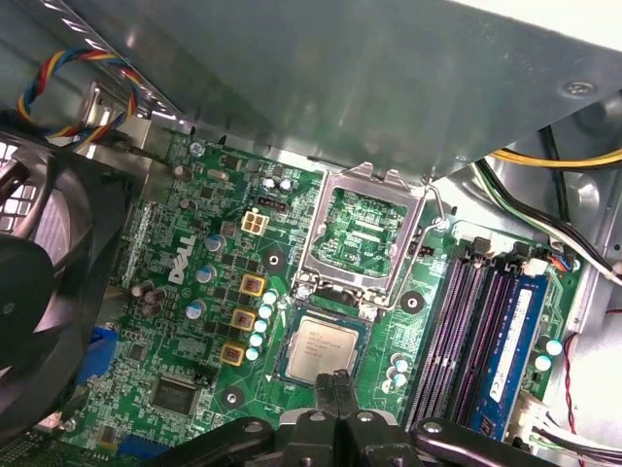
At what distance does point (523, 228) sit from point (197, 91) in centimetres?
17.8

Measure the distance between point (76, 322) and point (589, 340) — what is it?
252 millimetres

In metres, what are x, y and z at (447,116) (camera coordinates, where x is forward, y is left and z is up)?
(0.105, -0.037, 0.033)

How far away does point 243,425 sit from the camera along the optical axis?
9.7 centimetres

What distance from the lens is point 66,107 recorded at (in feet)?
0.50

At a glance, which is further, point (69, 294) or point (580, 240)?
point (580, 240)

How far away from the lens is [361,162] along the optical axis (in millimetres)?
189

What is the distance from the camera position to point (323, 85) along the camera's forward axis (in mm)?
110

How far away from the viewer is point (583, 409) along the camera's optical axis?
8.12 inches

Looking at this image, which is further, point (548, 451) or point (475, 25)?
point (548, 451)

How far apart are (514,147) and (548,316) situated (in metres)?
0.09

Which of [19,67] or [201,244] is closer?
[19,67]

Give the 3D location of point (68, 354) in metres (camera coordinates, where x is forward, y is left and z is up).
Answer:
(0.145, 0.092, -0.044)

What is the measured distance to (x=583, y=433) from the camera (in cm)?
20.6

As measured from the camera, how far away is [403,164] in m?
0.17

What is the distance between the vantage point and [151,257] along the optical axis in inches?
8.00

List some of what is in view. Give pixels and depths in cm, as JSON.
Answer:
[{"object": "cpu", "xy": [324, 348], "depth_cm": 19.4}]

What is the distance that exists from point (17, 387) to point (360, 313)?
5.71 inches
